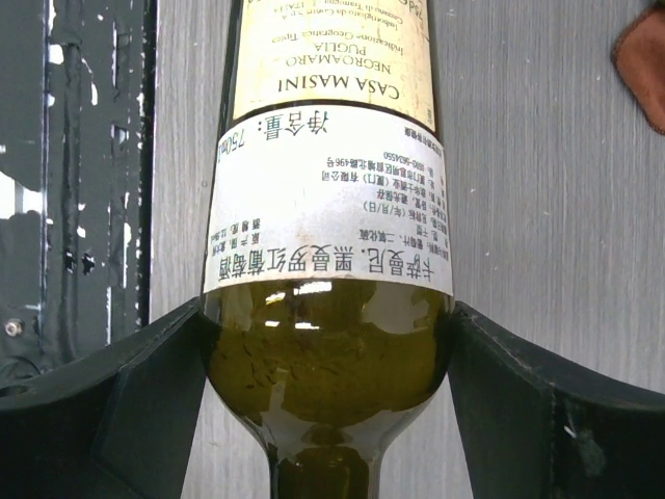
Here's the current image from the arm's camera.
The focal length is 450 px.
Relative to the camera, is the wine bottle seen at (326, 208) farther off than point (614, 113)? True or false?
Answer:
false
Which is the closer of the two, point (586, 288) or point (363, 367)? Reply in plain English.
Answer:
The nearer one is point (363, 367).
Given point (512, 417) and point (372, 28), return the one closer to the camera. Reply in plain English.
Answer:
Point (512, 417) is closest.
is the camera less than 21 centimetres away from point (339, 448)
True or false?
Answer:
true
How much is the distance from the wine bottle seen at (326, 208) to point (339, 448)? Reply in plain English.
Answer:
Best guess: 6 centimetres.
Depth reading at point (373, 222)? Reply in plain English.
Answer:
Estimated at 11 centimetres.
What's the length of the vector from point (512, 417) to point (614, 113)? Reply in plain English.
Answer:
Roughly 31 centimetres in a straight line.
